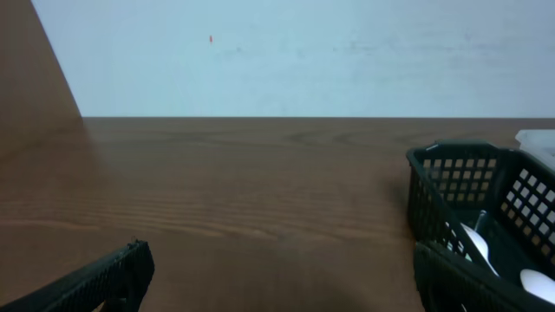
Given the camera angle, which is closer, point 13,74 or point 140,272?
point 140,272

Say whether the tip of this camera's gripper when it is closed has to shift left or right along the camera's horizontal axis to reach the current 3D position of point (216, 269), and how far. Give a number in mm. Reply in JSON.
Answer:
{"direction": "left", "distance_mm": 64}

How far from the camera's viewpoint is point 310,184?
1.346 ft

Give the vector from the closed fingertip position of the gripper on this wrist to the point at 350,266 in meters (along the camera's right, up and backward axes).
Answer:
(0.074, -0.078, -0.192)

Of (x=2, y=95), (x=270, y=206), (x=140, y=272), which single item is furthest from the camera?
(x=2, y=95)

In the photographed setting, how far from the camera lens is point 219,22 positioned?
542 millimetres

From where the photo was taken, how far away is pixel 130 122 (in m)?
0.640

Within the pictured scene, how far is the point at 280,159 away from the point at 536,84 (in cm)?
52.7

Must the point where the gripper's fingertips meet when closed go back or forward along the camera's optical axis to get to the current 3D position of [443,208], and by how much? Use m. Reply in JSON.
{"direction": "forward", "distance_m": 0.139}

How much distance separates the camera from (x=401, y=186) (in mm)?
398

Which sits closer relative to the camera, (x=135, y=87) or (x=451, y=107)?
(x=451, y=107)

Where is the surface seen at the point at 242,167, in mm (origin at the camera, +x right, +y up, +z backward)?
(-60, -18, -457)

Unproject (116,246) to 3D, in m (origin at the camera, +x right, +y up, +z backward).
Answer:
(-0.187, -0.103, -0.320)

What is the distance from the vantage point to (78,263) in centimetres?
30.3

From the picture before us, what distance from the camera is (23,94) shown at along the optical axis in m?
0.549

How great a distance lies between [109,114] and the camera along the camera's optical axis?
670 mm

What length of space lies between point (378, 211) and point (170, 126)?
46.4 cm

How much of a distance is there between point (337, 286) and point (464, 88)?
503mm

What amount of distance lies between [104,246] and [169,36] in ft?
1.387

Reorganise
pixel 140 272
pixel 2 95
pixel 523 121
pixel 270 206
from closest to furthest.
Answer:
pixel 140 272 → pixel 270 206 → pixel 2 95 → pixel 523 121

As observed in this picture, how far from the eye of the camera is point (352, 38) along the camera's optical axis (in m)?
0.532

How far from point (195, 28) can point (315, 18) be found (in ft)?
0.767

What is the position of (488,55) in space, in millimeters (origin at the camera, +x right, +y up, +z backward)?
(394, 192, -524)

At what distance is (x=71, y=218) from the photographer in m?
0.365

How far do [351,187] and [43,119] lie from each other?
2.110 feet

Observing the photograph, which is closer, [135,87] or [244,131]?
[244,131]

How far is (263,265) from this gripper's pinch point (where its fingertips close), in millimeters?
213
